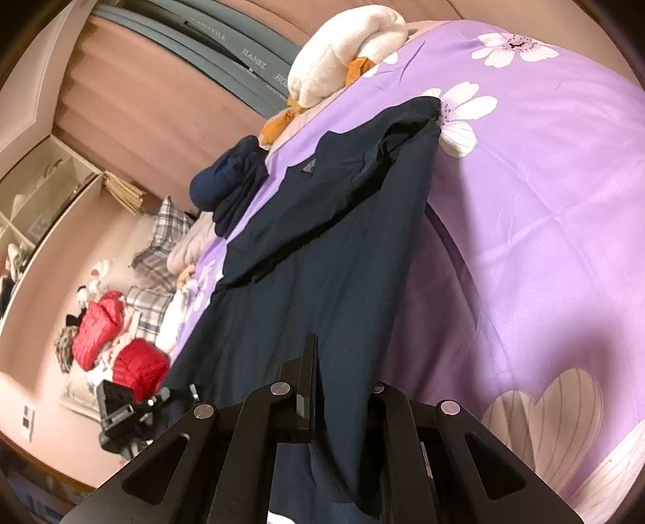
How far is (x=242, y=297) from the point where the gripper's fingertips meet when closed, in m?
0.352

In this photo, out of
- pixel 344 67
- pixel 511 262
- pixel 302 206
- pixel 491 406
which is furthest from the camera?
pixel 344 67

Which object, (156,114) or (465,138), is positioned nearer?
(465,138)

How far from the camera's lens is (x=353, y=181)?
0.316 meters

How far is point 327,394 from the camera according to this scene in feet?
0.277

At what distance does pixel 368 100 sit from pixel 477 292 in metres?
0.572

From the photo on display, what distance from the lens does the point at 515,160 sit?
0.162 metres

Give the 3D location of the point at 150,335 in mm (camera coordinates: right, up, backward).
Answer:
(-759, -270, -883)

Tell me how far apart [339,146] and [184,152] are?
141.1 centimetres

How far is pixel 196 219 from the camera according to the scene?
1.551m

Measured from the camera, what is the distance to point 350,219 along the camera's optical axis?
12.22 inches

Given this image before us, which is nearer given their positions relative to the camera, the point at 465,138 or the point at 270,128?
the point at 465,138

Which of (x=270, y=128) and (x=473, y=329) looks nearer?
(x=473, y=329)

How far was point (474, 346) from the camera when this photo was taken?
135 millimetres

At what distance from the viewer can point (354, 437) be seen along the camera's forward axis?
6.4cm

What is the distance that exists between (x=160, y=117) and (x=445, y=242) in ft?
5.685

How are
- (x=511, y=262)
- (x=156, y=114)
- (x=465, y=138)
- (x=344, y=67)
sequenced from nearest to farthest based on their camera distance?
(x=511, y=262) < (x=465, y=138) < (x=344, y=67) < (x=156, y=114)

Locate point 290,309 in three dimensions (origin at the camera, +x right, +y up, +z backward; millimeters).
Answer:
(-40, -44, -311)

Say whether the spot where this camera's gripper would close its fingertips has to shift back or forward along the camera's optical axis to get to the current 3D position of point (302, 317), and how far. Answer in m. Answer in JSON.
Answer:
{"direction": "forward", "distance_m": 0.152}

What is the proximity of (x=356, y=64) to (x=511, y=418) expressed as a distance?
78.3cm

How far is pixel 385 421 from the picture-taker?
0.063 meters

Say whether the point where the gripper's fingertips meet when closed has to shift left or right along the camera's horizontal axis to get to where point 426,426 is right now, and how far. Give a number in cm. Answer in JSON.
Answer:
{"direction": "right", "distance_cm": 3.2}

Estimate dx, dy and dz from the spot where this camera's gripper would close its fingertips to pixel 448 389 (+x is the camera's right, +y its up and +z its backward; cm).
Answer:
(8.1, -3.8, -0.3)

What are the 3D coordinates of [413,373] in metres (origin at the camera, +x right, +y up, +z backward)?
(0.064, -0.070, -0.156)

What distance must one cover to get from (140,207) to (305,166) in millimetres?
1679

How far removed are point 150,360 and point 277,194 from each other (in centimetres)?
70.5

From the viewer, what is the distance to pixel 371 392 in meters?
0.076
